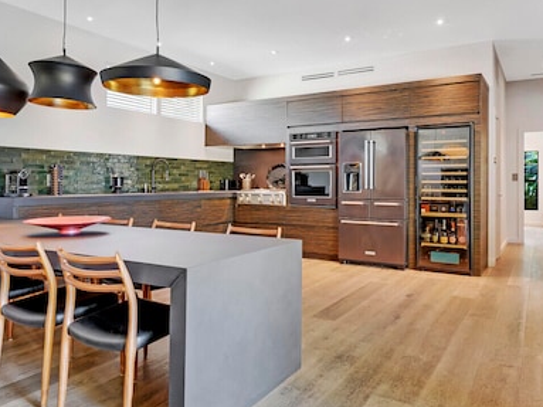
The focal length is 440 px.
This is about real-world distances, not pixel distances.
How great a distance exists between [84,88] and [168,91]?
0.65 m

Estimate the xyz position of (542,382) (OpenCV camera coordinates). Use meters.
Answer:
(1.51, 1.00, 2.28)

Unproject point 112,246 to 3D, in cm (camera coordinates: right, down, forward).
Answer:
(-85, 23, 248)

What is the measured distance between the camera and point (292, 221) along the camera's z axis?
659 cm

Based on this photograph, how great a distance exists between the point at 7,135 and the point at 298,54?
3.77 metres

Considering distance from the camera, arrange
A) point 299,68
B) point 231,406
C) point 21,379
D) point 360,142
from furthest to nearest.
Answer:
point 299,68 → point 360,142 → point 21,379 → point 231,406

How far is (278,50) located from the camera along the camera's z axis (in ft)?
20.4

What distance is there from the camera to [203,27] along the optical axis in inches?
215

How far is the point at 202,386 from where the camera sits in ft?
6.05

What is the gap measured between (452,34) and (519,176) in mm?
3812

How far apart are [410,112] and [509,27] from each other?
58.0 inches

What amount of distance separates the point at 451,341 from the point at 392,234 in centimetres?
269

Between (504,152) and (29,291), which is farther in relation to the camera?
(504,152)

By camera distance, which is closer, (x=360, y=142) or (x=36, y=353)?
(x=36, y=353)

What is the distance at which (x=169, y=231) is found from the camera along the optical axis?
315 cm

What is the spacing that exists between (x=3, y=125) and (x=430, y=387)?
4.81 m

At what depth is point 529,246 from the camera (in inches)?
294

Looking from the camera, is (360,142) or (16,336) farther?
(360,142)

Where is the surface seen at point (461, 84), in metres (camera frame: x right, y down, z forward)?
(2.27, -1.42, 5.08)

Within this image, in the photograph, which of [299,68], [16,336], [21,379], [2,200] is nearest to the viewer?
[21,379]

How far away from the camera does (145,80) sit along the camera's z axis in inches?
118

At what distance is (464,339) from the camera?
298cm

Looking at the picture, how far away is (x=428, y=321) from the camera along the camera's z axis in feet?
11.2
